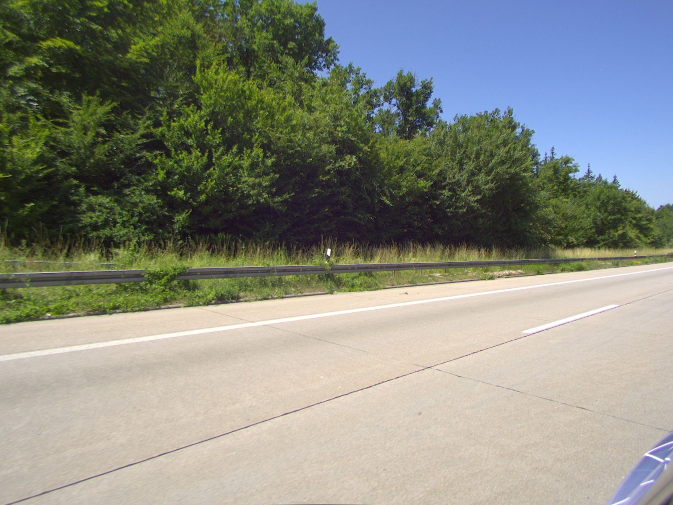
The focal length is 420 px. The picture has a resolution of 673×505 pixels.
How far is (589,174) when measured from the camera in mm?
68925

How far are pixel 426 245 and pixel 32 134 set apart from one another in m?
20.1

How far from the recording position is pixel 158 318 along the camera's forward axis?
8.43 meters

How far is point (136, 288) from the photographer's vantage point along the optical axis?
402 inches

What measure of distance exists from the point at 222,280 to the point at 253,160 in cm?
684

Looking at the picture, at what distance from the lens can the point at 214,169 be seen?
16407 millimetres

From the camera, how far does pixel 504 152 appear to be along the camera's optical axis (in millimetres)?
26582

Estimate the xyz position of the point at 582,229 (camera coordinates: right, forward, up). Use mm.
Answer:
(30891, 53621, 2807)

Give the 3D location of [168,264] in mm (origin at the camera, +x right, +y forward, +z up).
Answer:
(-5400, 13189, -350)

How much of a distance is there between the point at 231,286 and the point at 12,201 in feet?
28.9

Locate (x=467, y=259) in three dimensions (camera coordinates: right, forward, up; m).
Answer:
(7.44, 24.11, -0.37)

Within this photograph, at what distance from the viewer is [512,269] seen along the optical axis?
24.5m

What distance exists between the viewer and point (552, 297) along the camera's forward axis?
12942 mm

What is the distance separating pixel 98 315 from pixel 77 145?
8739mm

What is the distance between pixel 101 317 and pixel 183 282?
2.91m

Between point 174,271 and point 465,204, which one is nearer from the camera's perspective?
point 174,271

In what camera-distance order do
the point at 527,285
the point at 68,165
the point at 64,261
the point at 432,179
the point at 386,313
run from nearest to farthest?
the point at 386,313
the point at 64,261
the point at 68,165
the point at 527,285
the point at 432,179

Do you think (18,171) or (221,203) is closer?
(18,171)

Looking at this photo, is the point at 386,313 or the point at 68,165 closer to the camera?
the point at 386,313

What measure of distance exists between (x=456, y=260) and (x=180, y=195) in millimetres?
12953

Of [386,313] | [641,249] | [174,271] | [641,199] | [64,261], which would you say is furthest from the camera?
[641,199]

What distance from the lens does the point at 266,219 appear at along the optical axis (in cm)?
1804

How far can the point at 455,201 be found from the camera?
26.1 meters
